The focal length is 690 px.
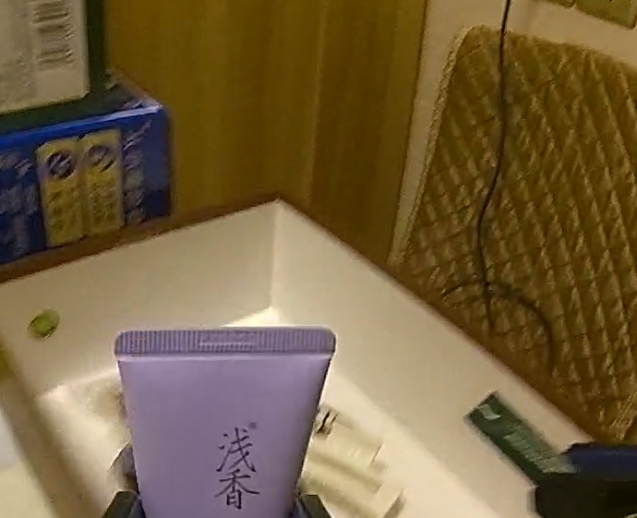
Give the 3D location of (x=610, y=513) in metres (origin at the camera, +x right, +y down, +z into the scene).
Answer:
(0.105, 0.085, 0.215)

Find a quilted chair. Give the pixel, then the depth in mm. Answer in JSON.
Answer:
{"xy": [576, 225], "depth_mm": 794}

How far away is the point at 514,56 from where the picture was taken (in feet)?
2.663

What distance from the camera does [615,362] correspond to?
2.541 ft

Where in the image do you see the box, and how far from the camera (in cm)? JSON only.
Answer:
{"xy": [289, 271], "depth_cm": 54.9}

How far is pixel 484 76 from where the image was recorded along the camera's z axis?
83.9cm

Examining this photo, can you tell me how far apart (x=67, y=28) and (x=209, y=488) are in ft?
1.152

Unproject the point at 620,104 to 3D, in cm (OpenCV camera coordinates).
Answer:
(34.8, -18.2, 72.6)

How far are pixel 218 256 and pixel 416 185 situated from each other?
58.0 cm

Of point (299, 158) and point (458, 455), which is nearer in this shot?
point (458, 455)

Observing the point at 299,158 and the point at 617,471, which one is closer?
the point at 617,471

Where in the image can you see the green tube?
[507, 433]

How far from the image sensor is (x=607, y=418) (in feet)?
2.577

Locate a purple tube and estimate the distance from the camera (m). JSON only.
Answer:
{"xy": [224, 455], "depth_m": 0.130}

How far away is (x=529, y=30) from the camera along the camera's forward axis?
837 mm

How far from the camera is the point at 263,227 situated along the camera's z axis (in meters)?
0.533

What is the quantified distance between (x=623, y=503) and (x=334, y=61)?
0.731 meters

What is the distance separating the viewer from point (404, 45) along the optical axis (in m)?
0.943

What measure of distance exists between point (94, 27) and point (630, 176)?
0.592 meters

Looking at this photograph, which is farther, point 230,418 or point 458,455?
point 458,455

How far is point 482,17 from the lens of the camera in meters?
0.882
